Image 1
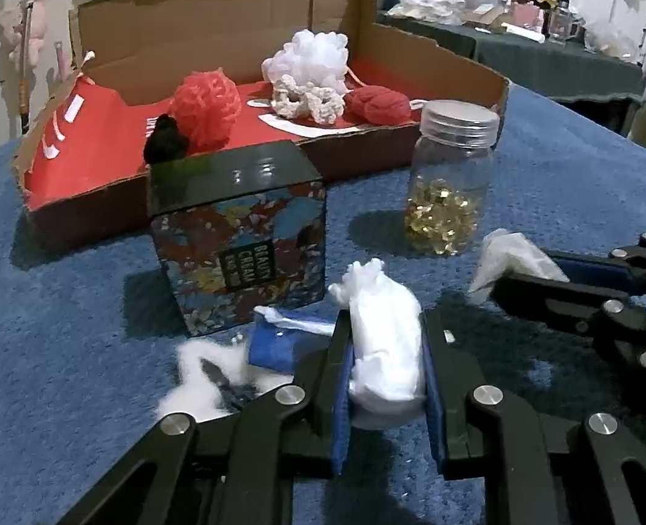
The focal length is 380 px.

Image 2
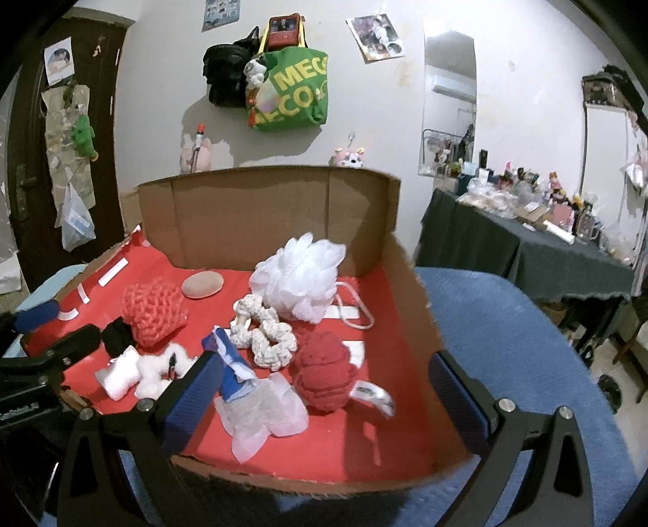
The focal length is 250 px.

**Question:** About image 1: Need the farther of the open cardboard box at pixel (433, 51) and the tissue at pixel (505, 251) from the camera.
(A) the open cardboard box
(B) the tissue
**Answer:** (A) the open cardboard box

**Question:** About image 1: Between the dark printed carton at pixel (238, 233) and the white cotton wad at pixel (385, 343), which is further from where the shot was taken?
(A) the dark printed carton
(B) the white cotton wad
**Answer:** (A) the dark printed carton

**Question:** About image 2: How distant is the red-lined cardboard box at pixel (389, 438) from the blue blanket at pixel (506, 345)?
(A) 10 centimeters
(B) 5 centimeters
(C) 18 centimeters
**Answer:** (C) 18 centimeters

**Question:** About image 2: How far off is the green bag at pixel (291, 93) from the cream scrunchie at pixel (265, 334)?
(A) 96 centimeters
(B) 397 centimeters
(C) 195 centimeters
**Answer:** (A) 96 centimeters

